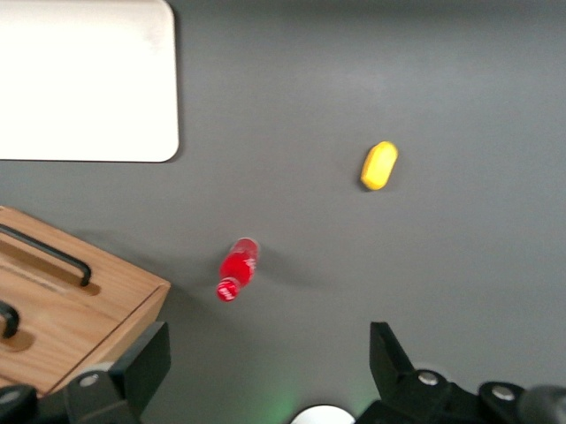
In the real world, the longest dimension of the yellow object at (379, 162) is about 8.1 centimeters.
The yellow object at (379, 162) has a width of 4.6 centimeters.
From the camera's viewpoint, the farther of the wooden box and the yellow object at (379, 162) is the yellow object.
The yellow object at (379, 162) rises 4.8 centimeters from the table.
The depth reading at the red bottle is 50.4 centimeters.
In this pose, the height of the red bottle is 18.8 centimeters.
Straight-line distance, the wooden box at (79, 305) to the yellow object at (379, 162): 50.0 centimeters.
